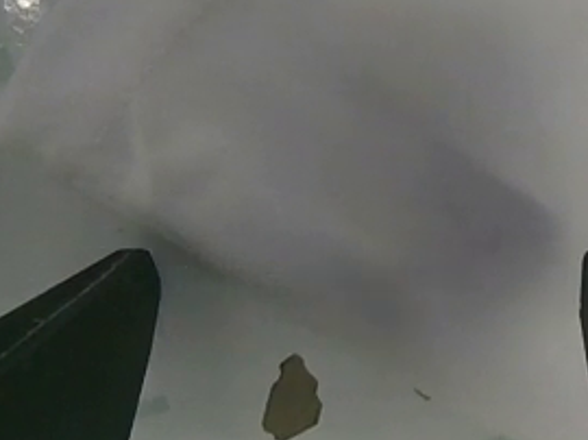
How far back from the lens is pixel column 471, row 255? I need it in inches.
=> 6.3 inches
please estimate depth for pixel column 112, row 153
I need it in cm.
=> 15.0 centimeters
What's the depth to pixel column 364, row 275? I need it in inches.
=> 6.3 inches
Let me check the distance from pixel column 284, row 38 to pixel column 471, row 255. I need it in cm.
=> 5.4 centimeters
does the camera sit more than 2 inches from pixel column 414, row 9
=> yes
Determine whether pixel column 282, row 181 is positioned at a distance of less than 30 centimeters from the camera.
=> yes
